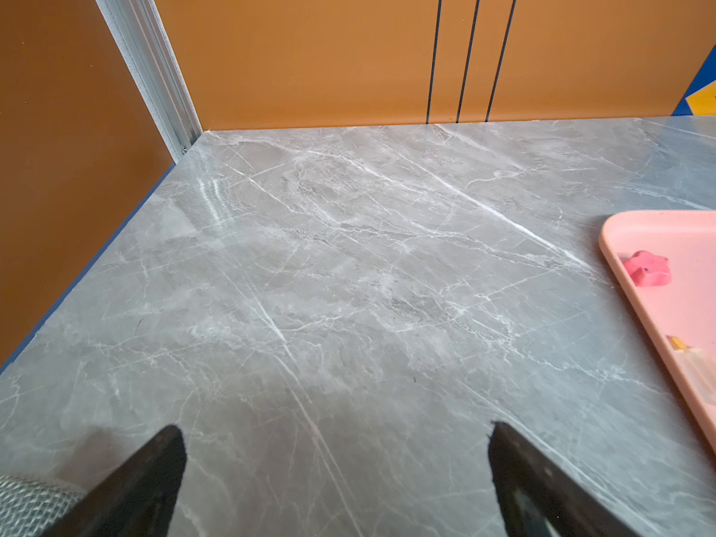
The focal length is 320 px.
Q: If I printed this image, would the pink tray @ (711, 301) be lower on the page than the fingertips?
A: No.
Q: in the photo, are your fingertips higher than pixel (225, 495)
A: Yes.
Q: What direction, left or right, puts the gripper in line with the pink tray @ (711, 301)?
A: Right.
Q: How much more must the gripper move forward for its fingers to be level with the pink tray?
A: 3.7 in.
